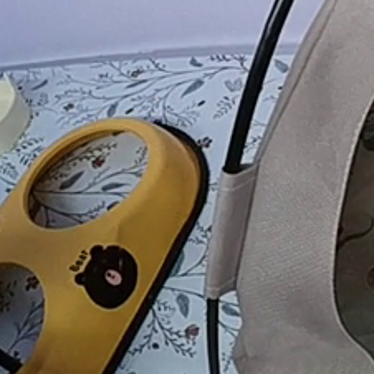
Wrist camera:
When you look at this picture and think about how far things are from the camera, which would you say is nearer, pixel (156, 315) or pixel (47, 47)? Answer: I'd say pixel (156, 315).
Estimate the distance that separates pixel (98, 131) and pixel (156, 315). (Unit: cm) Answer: Estimated: 20.6 centimetres.
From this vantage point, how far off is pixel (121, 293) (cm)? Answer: Somewhere near 43.5 centimetres.
